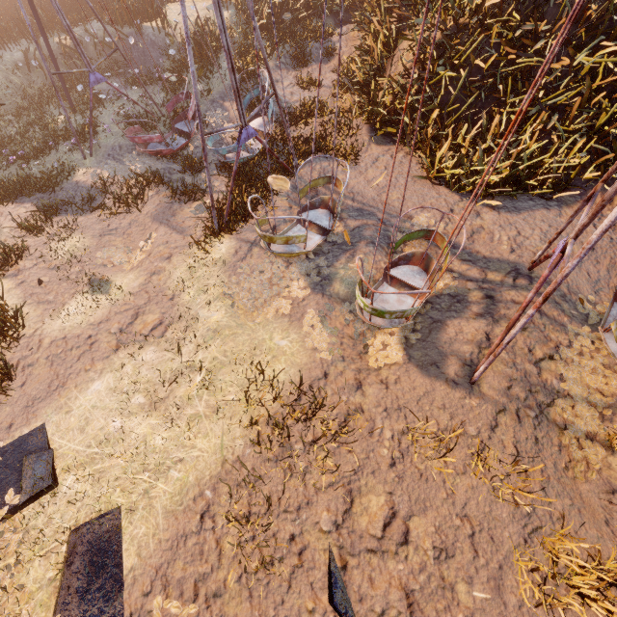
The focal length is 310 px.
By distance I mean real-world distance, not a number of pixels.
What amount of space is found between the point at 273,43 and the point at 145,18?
6252 mm

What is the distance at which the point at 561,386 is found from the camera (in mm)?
5133

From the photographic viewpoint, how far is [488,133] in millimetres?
8102

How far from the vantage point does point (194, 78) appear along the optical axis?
5070 mm

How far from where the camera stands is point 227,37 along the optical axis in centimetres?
517

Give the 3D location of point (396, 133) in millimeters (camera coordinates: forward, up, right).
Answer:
(8914, 5056, 2549)

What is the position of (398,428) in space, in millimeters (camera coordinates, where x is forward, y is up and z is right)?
(4602, -1790, 1345)

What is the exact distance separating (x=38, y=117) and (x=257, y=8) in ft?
33.6

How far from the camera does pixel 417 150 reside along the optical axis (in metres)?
8.68

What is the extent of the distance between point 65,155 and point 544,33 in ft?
44.0

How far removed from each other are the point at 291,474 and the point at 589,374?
5.26 m

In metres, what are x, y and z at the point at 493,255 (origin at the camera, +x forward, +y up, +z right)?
(6.55, 1.12, 3.92)

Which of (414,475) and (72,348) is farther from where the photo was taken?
(72,348)

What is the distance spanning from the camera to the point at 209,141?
8266 millimetres

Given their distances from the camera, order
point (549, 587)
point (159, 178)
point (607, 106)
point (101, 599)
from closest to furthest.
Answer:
point (549, 587), point (101, 599), point (607, 106), point (159, 178)

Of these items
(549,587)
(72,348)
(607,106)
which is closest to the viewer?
(549,587)

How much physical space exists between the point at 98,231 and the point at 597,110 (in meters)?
11.8

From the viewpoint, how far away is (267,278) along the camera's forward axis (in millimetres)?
6602

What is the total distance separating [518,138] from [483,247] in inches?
120

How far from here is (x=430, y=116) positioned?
8.20 meters

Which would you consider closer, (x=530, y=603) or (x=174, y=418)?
(x=530, y=603)

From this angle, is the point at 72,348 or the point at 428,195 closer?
the point at 72,348

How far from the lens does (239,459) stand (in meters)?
4.33
